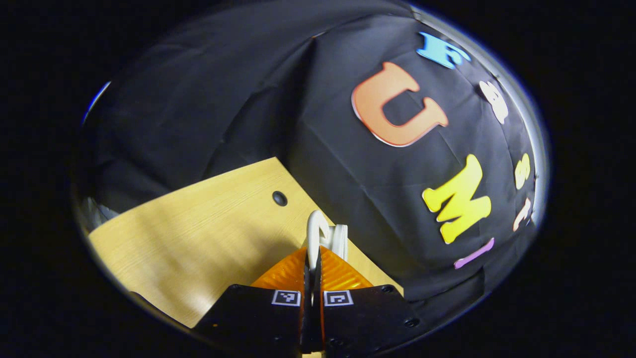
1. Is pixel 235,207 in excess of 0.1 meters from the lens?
yes
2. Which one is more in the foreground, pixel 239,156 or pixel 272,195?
pixel 272,195
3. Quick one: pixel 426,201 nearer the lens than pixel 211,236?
no
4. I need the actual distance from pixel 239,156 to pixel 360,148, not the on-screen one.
0.447 meters
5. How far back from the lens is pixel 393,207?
0.482 meters
